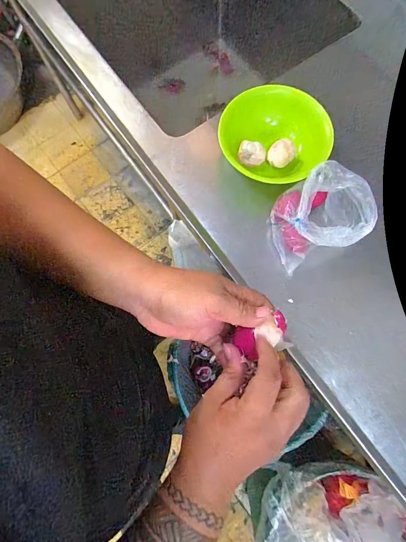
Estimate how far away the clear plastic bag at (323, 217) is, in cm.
49.5
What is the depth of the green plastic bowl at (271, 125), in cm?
54.0
